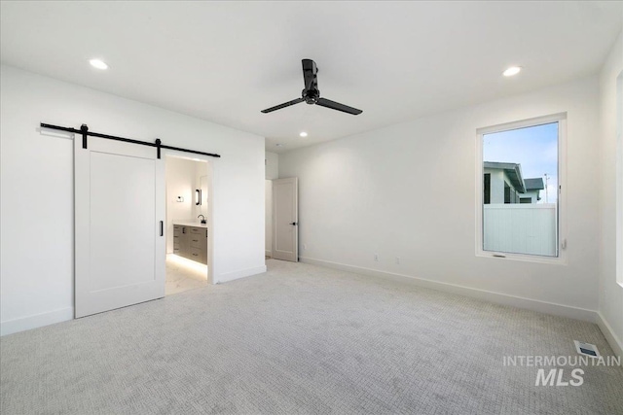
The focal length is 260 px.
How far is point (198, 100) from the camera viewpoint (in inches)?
143

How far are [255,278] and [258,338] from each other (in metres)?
2.32

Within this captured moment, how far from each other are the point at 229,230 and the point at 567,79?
17.4ft

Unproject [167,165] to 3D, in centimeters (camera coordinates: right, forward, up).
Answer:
(-399, 711, 116)

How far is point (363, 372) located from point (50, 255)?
12.0 feet

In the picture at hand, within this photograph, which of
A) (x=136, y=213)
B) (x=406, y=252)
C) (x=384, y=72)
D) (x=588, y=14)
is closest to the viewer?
(x=588, y=14)

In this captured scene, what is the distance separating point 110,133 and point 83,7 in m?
1.83

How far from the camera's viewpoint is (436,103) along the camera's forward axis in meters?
3.80

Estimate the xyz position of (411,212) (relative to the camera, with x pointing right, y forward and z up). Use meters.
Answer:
(1.78, 4.56, -0.09)

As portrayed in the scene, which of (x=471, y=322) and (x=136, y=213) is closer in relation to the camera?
(x=471, y=322)

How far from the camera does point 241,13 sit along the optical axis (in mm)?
2025

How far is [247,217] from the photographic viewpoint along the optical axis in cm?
511

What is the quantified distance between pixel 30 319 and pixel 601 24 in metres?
6.24

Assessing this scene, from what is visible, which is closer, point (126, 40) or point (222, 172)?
point (126, 40)

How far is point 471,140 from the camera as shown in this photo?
389 cm

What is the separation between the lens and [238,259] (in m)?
4.93

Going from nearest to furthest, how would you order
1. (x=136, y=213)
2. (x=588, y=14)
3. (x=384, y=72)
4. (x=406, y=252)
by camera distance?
(x=588, y=14) → (x=384, y=72) → (x=136, y=213) → (x=406, y=252)

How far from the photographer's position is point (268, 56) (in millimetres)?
2604

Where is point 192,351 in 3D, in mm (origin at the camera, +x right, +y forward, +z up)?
(-1122, 2406, -1355)

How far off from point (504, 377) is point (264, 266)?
4.20 m

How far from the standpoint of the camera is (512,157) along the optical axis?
3670 millimetres

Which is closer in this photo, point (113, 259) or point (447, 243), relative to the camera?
point (113, 259)

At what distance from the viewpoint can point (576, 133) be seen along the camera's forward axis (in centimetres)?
311
